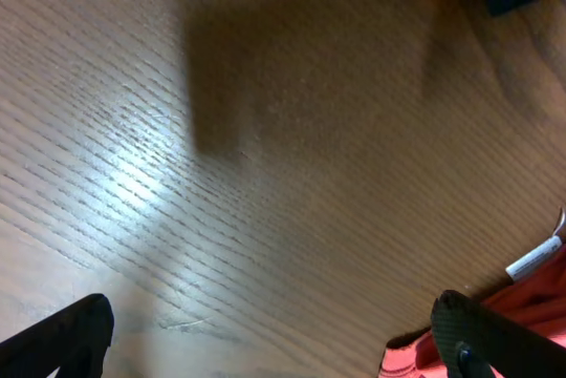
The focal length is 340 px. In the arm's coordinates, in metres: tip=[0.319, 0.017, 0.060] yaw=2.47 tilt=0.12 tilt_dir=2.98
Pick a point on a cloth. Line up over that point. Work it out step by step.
Cloth: at (553, 302)
Spot straight below the gripper: (254, 202)
Error right in the picture ~ 0.163 m
Error up in the picture ~ -0.058 m
Picture right, in the arm's axes = (cos(yaw), sin(yaw)) = (cos(2.47), sin(2.47)) = (-0.783, 0.622)
Picture up, in the arm's axes = (-sin(yaw), cos(yaw)) = (-0.622, -0.783)
Move = error right * picture right + error up * picture up = 0.163 * (-0.783, 0.622) + (-0.058) * (-0.622, -0.783) = (-0.092, 0.147) m
Goal = tip + move = (0.319, 0.017) + (-0.092, 0.147) = (0.227, 0.164) m
Length of the move = sqrt((-0.092)**2 + 0.147**2) = 0.173 m
Lined up already (within 0.02 m)? 0.173 >= 0.02, so no
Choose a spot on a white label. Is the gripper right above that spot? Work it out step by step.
White label: at (525, 266)
Spot straight below the gripper: (254, 202)
Error right in the picture ~ 0.152 m
Error up in the picture ~ -0.044 m
Picture right, in the arm's axes = (cos(yaw), sin(yaw)) = (cos(2.47), sin(2.47)) = (-0.783, 0.622)
Picture up, in the arm's axes = (-sin(yaw), cos(yaw)) = (-0.622, -0.783)
Move = error right * picture right + error up * picture up = 0.152 * (-0.783, 0.622) + (-0.044) * (-0.622, -0.783) = (-0.092, 0.129) m
Goal = tip + move = (0.319, 0.017) + (-0.092, 0.129) = (0.227, 0.146) m
Length of the move = sqrt((-0.092)**2 + 0.129**2) = 0.158 m
Lined up (within 0.02 m)? 0.158 >= 0.02, so no
